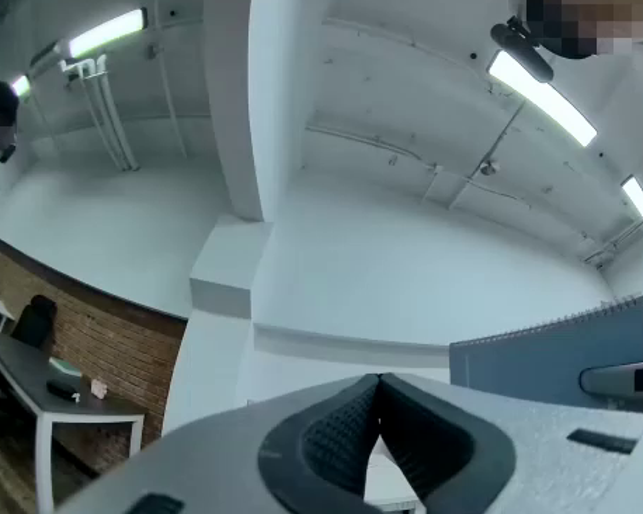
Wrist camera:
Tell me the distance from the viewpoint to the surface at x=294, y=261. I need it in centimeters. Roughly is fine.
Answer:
Roughly 161 cm.
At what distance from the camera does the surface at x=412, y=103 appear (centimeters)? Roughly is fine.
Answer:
Roughly 161 cm.
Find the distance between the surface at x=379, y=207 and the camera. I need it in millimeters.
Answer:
Roughly 2010 mm.
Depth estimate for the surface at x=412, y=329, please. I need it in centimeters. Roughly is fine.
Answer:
Roughly 135 cm.
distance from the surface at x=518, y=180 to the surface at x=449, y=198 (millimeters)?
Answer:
Roughly 935 mm.
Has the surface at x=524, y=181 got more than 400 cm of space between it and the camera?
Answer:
No.
